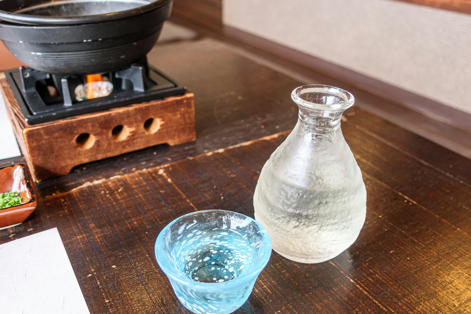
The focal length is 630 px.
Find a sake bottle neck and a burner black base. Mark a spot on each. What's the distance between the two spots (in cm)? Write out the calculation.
Sake bottle neck: at (321, 109), depth ~ 44.4 cm
Burner black base: at (69, 107), depth ~ 64.7 cm
Difference in the image plane ~ 23.1 cm
Depth difference = 64.7 - 44.4 = 20.3 cm
Total distance = sqrt(difference in the image plane**2 + depth difference**2) = sqrt(23.1**2 + 20.3**2) = 30.8 cm
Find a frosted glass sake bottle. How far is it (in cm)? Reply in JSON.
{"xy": [312, 182], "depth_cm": 46.5}
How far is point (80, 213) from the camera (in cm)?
58.9
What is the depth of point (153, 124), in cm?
70.8
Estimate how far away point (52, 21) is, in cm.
58.2
